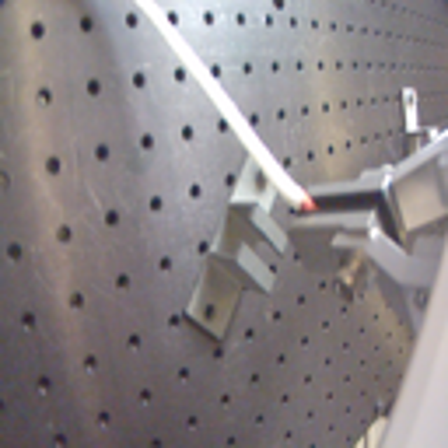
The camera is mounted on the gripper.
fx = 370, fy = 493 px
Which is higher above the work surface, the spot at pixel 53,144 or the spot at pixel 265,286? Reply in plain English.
It's the spot at pixel 265,286.
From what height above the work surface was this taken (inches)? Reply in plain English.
The camera is at 6.9in.
